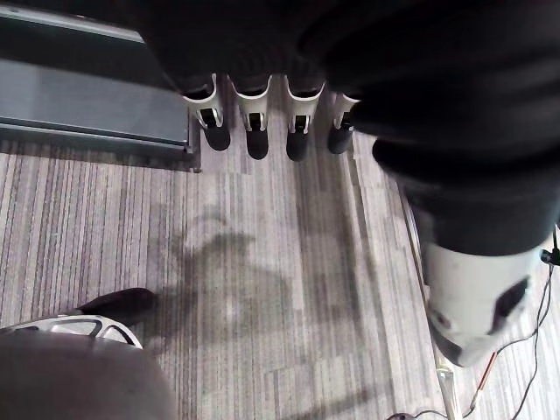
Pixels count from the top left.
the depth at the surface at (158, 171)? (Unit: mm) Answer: That's 591 mm.
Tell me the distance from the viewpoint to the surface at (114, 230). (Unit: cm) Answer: Around 53.3 cm.
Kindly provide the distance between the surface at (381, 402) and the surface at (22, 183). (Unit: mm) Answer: They're about 937 mm apart.
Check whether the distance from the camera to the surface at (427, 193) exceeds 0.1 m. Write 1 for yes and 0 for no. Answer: 0
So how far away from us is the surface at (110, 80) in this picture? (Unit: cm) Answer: 45.9 cm, roughly.
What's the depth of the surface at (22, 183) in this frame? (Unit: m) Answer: Approximately 0.494 m.
